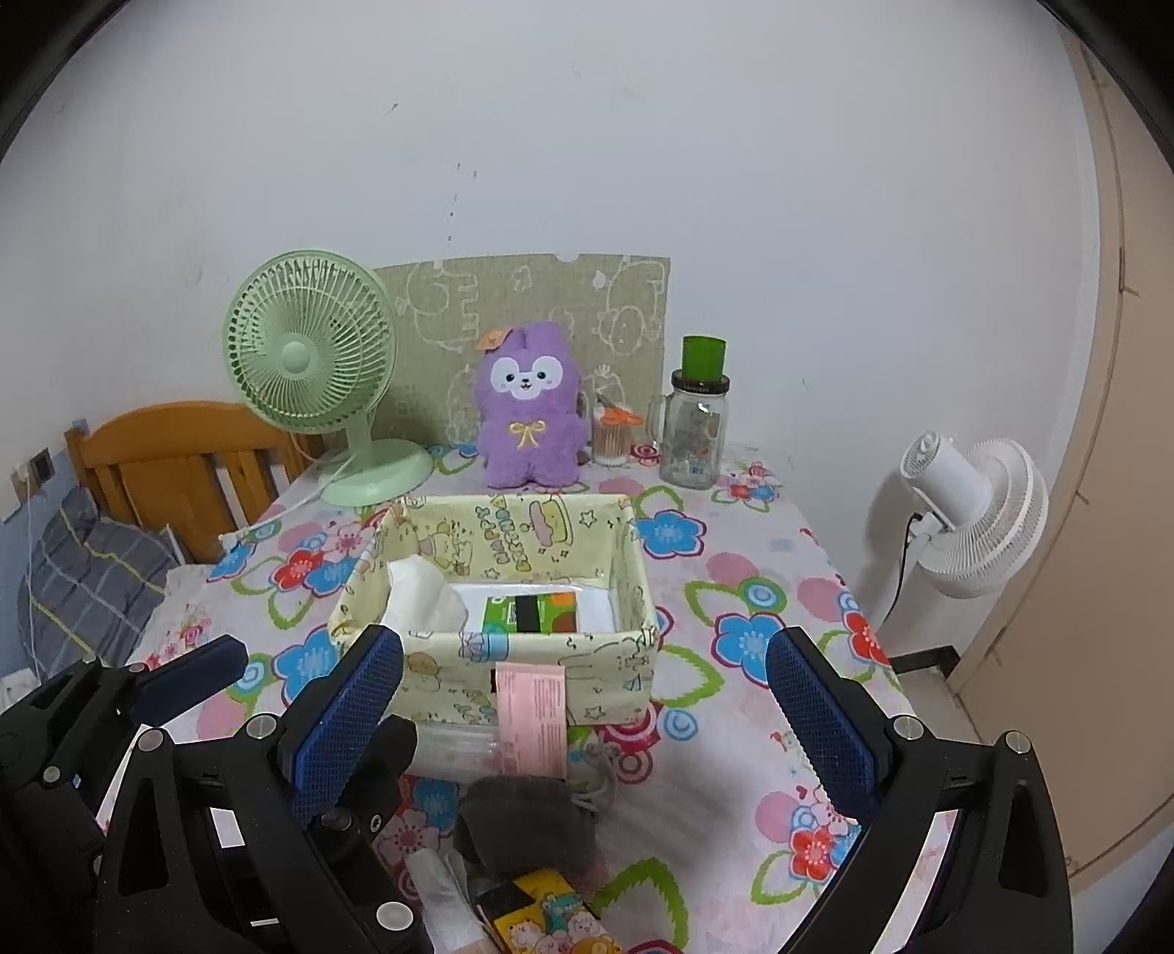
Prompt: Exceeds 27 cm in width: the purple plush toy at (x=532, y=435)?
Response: No.

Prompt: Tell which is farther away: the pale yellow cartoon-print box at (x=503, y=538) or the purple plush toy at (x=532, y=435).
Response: It would be the purple plush toy.

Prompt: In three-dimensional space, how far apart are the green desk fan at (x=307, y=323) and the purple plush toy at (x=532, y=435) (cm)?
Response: Estimated: 29 cm.

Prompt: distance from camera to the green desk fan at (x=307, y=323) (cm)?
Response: It's about 37 cm away.

